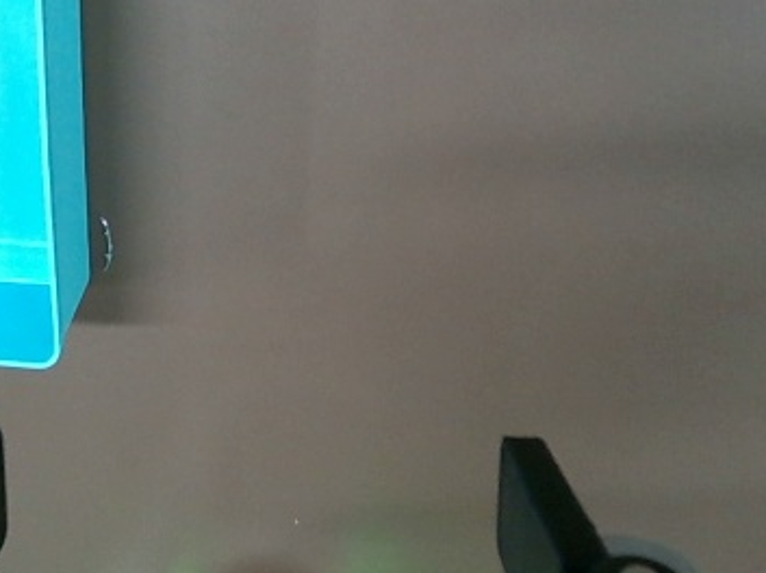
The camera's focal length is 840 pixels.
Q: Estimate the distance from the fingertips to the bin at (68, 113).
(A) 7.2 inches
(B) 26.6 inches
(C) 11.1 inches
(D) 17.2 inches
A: D
